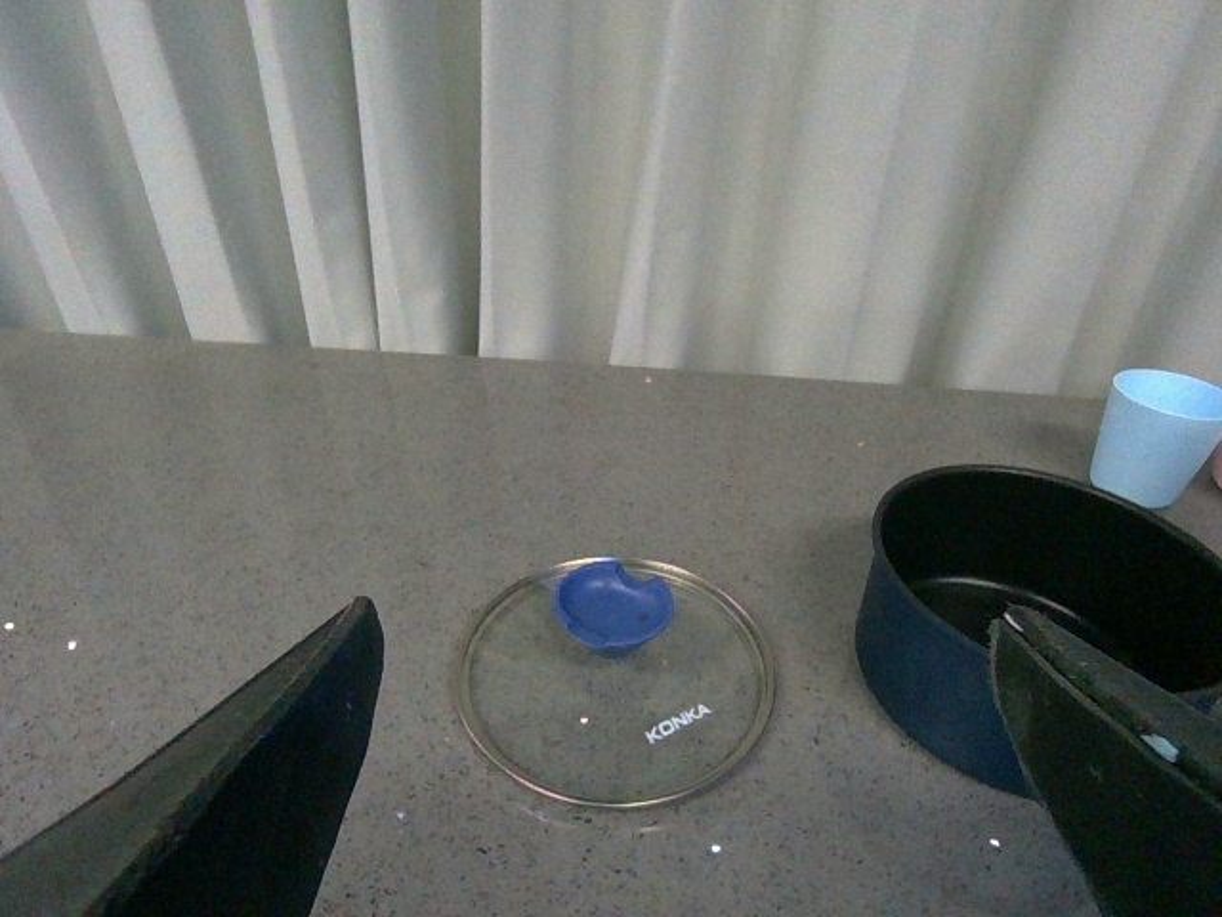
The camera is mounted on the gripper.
What's the minimum gripper opening that fits around the lid, in cm? Return JSON.
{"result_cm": 17}
Work out how far the lid is from the camera's viewpoint. Report lengths in cm. Return JSON.
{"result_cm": 40}
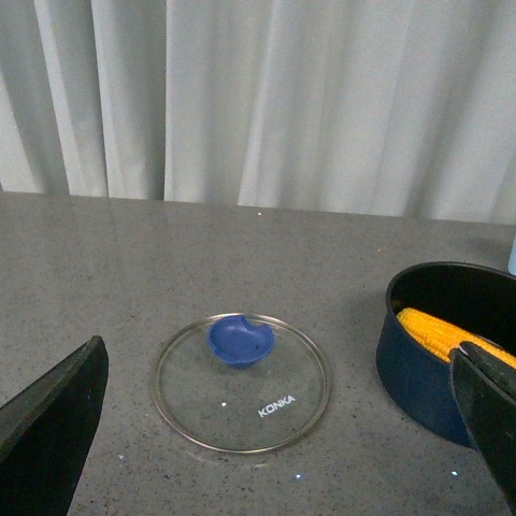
Work out how far the lid is from the camera's viewpoint. Report lengths in cm. Return JSON.
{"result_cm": 41}
